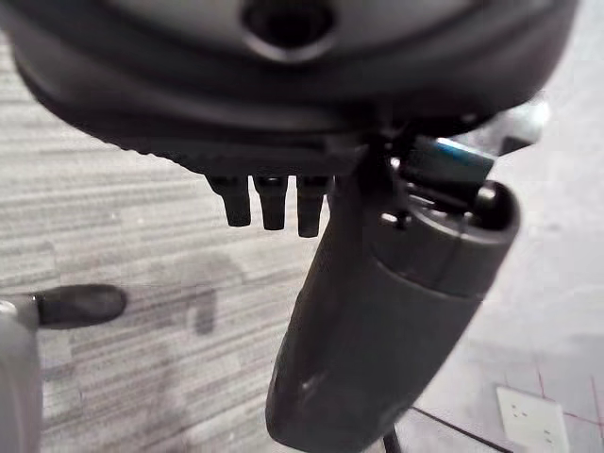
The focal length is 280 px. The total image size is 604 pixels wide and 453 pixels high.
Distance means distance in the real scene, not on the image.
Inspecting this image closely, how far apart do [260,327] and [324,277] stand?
25.57 inches

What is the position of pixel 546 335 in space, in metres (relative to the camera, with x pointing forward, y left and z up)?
(0.409, -0.352, -0.143)

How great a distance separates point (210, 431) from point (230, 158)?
0.701 metres

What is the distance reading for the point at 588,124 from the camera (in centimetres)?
32.4

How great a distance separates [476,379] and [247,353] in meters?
0.463

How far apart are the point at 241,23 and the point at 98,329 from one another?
647mm

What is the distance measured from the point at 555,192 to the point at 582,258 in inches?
3.51

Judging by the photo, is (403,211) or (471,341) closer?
(403,211)

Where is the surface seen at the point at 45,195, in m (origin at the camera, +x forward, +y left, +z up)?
(0.518, 0.470, 0.074)

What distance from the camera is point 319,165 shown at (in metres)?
0.064

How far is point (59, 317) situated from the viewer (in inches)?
19.39

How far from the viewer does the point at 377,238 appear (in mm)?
52

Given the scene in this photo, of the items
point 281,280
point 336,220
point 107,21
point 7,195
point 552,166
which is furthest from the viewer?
point 281,280

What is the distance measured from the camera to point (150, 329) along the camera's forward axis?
566 mm

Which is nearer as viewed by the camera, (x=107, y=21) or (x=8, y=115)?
(x=107, y=21)

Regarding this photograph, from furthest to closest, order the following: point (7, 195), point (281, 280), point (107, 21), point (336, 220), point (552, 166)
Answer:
1. point (281, 280)
2. point (7, 195)
3. point (552, 166)
4. point (336, 220)
5. point (107, 21)

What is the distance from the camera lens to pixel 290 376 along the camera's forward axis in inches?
2.94

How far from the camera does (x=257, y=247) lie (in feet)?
2.267

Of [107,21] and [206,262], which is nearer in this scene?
[107,21]

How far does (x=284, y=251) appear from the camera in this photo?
0.726m

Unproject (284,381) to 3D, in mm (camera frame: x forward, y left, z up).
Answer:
(78, 5, -40)

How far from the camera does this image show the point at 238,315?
0.648 metres

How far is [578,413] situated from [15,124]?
102.6 cm
